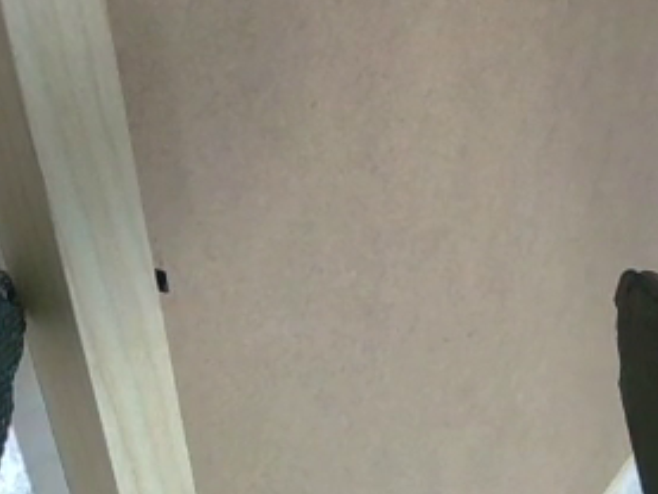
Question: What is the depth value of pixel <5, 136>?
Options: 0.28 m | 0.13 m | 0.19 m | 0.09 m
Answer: 0.13 m

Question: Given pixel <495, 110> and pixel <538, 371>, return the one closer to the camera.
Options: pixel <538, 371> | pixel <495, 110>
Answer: pixel <495, 110>

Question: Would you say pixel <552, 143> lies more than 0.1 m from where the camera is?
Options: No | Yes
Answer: Yes

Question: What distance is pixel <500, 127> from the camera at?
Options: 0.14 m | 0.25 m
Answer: 0.25 m

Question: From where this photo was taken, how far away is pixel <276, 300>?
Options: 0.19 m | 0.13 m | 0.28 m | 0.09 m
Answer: 0.19 m

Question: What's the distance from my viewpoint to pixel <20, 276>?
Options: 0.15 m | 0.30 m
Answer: 0.15 m

